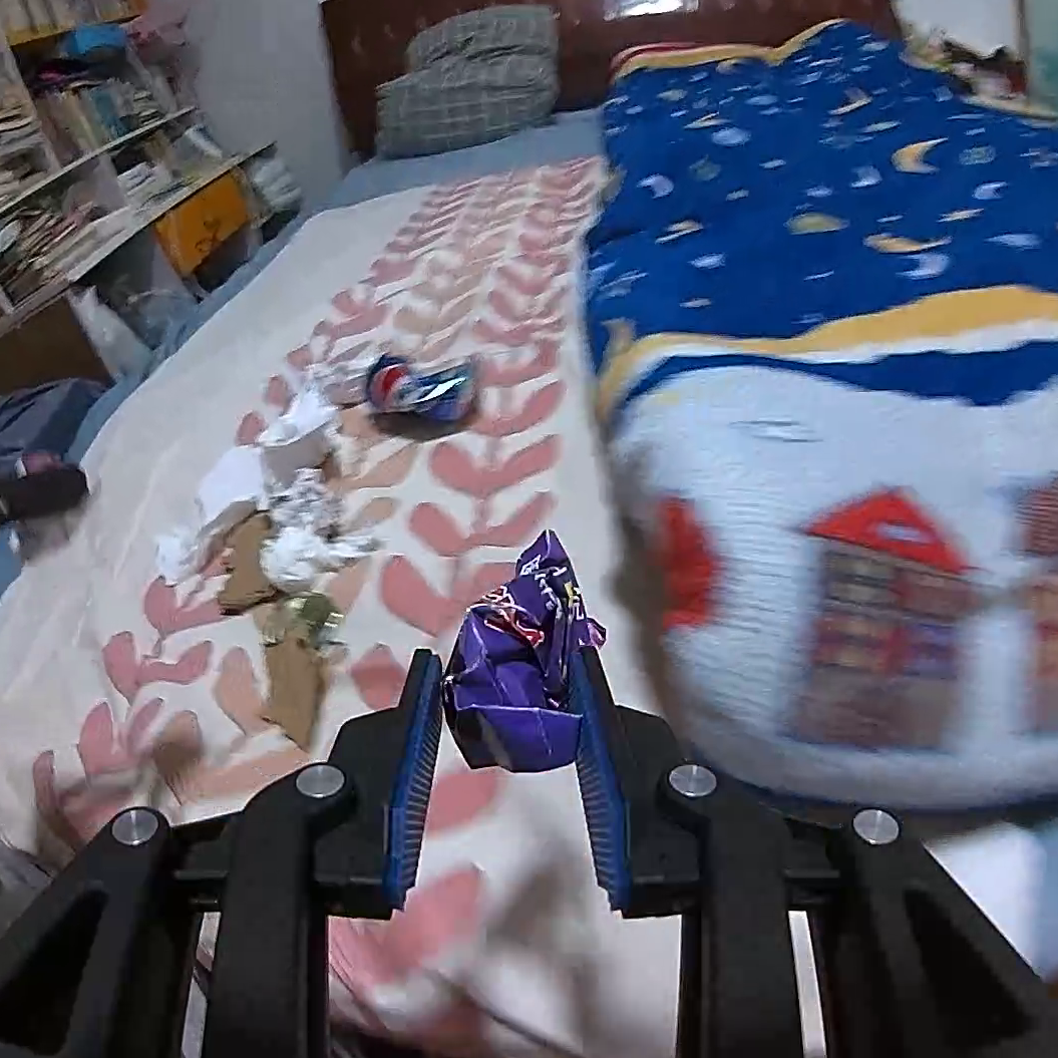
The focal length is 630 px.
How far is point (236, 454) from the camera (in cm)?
55.2
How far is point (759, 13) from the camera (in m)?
1.241
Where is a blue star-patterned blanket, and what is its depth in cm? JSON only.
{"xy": [956, 431], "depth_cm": 22.4}
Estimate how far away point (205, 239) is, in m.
1.486
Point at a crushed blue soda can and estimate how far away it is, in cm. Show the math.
Pixel: (432, 395)
Edge pixels: (366, 385), (477, 392)
Size in the image = √((477 − 366)² + (392 − 385)²) = 111 px
Real size ≈ 9.9 cm
Distance = focal length × real size ÷ size in the image = 630 × 9.9 ÷ 111 = 56.2 cm
